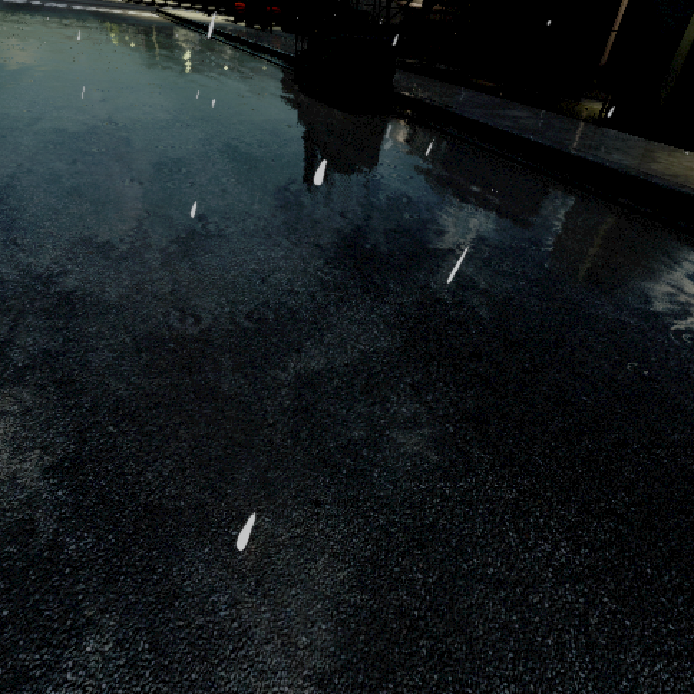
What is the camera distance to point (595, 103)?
13.5m

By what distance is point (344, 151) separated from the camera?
21.1 ft

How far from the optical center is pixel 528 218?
190 inches

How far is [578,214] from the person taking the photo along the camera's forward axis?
16.8 feet

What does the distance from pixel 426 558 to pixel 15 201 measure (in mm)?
4261

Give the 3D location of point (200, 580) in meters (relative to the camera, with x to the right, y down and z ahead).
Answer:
(-0.48, 0.76, 1.47)

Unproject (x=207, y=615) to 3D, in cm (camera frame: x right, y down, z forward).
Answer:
(-43, 83, 138)

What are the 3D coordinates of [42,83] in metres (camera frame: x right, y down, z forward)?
(-5.17, -4.45, 8.21)

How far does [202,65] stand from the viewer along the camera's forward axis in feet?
41.2

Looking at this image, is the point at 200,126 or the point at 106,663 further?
the point at 200,126

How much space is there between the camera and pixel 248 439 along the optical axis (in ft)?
6.51

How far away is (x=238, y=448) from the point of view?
1.94 meters

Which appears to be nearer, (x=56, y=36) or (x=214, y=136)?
(x=214, y=136)

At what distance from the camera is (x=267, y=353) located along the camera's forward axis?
8.22 feet

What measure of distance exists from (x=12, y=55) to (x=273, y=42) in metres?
10.4

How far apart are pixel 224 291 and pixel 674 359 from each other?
9.46ft

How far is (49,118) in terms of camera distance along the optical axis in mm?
6302

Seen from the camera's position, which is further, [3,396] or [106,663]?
[3,396]

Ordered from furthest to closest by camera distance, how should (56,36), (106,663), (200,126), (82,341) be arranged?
1. (56,36)
2. (200,126)
3. (82,341)
4. (106,663)

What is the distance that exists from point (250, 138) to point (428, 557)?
627 centimetres

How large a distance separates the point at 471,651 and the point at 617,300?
2.96 meters

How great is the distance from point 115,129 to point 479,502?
21.5ft

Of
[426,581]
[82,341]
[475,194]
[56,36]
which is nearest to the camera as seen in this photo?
[426,581]
